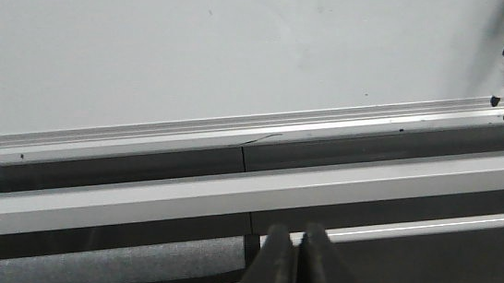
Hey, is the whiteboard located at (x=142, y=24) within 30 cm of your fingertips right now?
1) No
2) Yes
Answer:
2
